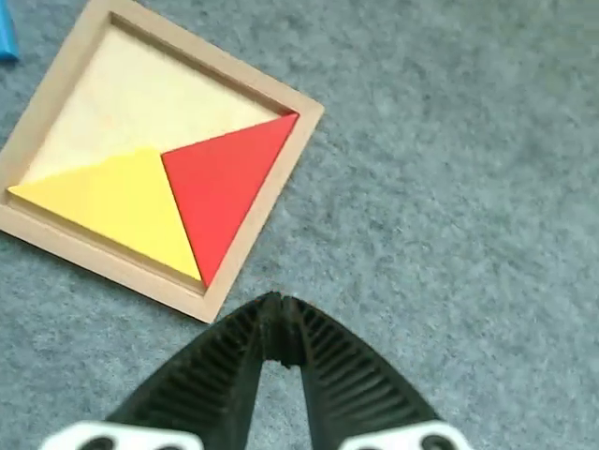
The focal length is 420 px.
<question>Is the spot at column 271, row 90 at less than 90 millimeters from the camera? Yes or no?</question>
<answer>No.</answer>
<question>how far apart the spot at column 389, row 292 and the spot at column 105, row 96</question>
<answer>approx 173 millimeters</answer>
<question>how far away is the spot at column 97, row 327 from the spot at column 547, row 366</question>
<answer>approx 236 millimeters</answer>
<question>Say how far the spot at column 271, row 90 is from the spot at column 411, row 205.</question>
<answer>They're about 93 millimeters apart.</answer>
